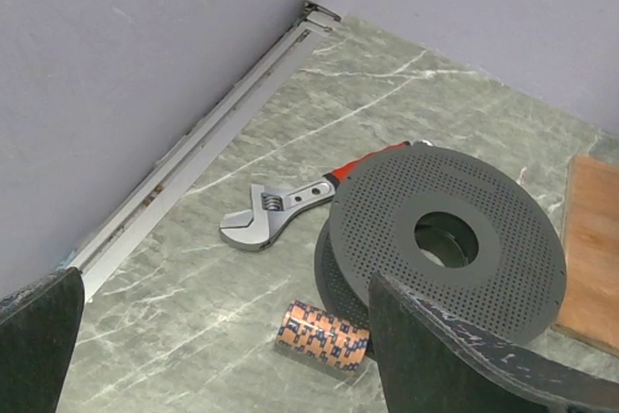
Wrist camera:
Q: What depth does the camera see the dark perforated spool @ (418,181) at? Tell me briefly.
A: Around 0.470 m.
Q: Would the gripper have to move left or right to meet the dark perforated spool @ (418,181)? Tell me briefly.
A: Right, no doubt.
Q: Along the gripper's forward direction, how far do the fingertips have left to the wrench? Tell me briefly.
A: 0.225 m more.
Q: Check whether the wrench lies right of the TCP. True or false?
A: true
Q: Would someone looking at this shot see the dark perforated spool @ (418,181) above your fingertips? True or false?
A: True.
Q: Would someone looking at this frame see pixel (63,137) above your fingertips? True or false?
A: True.
